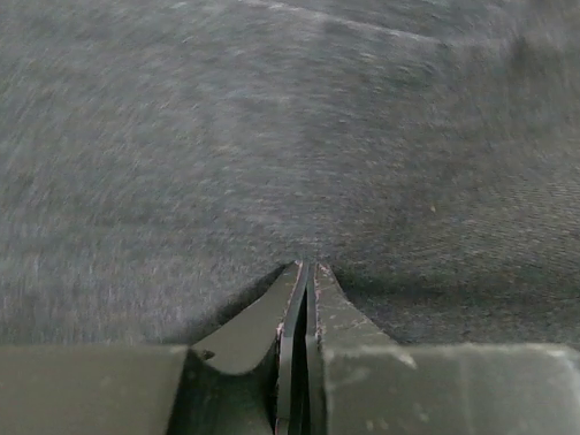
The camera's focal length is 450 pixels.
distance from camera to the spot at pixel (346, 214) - 15.8 cm
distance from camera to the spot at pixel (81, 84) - 14.8 cm
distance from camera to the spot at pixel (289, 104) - 16.7 cm
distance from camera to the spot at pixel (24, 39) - 14.4 cm
